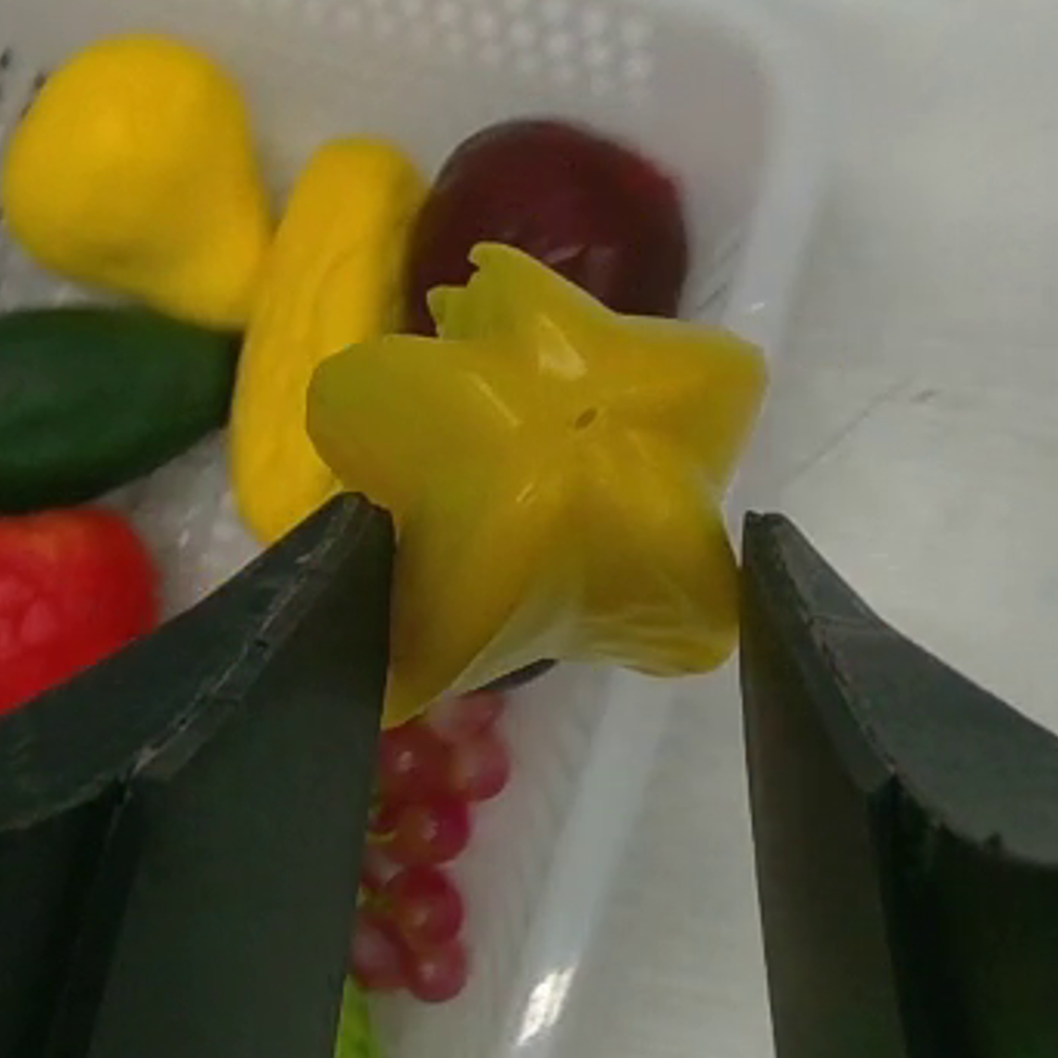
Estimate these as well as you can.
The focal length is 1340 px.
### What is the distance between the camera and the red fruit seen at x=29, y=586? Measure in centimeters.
34 cm

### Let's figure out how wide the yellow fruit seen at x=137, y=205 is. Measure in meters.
0.07 m

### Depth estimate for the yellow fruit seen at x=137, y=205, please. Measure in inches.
14 in

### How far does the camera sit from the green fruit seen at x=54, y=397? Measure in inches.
14 in

